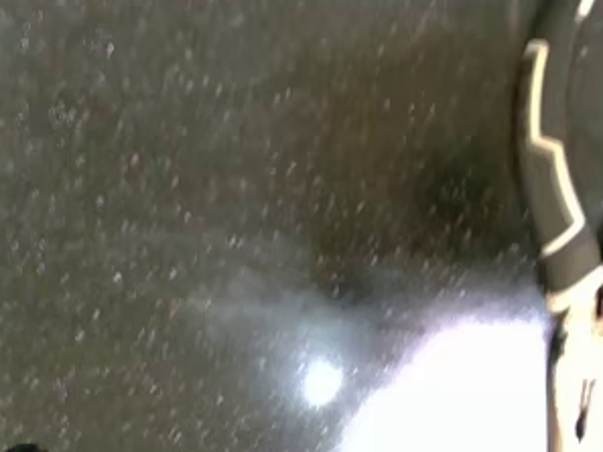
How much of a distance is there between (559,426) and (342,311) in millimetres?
73

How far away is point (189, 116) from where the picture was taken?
20.9cm

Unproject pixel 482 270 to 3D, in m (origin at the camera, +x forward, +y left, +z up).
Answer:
(0.193, -0.055, -0.013)

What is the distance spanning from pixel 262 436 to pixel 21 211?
0.107 metres

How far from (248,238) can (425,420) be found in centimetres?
7.9

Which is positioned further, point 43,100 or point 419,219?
point 43,100

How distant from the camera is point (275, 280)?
20.7 cm

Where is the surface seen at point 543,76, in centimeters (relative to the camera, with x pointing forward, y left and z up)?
(18.3, -6.9, 4.3)

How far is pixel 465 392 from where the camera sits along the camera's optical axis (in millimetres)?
195

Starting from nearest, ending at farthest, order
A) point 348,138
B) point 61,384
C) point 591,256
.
point 591,256, point 348,138, point 61,384

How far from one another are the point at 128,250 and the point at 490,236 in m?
0.114

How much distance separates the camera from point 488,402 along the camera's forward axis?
0.637 ft

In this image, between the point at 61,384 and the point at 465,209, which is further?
the point at 61,384

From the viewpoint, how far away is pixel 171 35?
0.209m

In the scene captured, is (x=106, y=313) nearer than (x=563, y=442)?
No

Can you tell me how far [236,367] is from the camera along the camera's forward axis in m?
0.210

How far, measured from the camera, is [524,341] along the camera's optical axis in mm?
191

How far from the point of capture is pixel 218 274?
8.28 inches

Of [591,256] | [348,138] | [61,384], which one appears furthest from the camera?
[61,384]

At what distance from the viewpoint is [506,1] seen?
18.8 cm

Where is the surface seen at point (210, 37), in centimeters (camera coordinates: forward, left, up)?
(20.7, 2.7, 5.8)

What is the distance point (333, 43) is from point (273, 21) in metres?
0.020

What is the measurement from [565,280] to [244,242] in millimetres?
97
